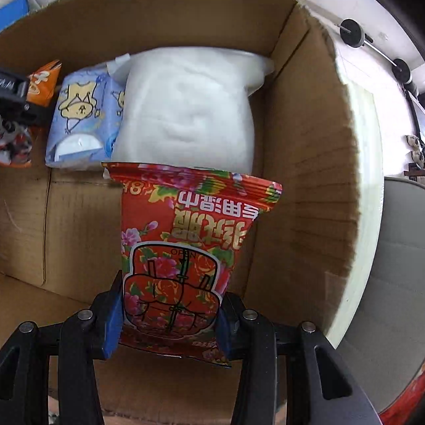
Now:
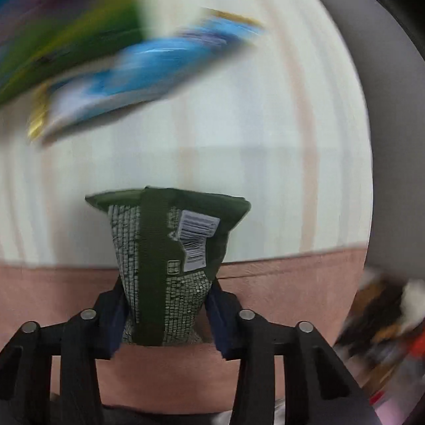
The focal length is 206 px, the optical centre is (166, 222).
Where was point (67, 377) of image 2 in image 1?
on the gripper
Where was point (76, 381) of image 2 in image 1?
on the gripper
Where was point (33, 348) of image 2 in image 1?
on the gripper
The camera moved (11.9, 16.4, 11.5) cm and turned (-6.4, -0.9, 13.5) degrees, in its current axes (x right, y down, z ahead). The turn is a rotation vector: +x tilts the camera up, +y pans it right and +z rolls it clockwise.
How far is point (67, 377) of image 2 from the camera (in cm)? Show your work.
In image 1: it moves with the camera, so can't triangulate
Estimated depth ≈ 4.1 cm
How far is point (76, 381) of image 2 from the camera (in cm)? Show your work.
In image 1: it moves with the camera, so can't triangulate
Estimated depth ≈ 4.0 cm
